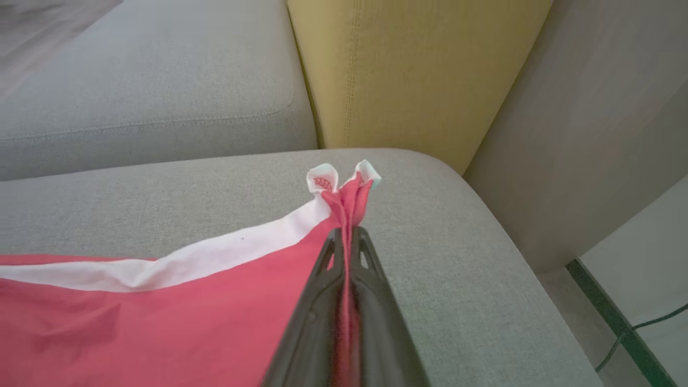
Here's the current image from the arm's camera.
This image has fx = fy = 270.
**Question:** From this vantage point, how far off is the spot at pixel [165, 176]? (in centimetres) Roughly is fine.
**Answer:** 29 cm

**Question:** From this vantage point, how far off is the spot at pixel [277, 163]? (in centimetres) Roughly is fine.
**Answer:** 32 cm

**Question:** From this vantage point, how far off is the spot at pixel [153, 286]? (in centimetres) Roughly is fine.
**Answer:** 16 cm

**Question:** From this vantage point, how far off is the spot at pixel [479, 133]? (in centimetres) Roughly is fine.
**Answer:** 49 cm

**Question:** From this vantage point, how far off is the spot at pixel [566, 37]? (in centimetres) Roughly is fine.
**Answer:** 36 cm

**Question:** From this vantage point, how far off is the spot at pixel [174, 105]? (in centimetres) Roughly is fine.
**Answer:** 42 cm

